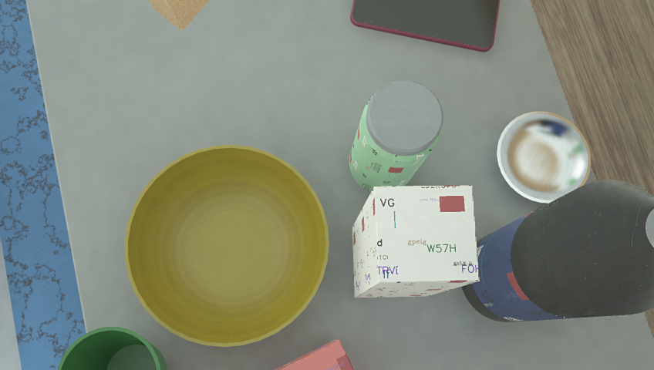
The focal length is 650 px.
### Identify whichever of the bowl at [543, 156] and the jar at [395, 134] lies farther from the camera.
The bowl.

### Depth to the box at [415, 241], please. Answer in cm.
45.9 centimeters.

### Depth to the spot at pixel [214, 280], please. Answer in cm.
62.5 centimeters.

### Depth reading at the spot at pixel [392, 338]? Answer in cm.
62.5 centimeters.

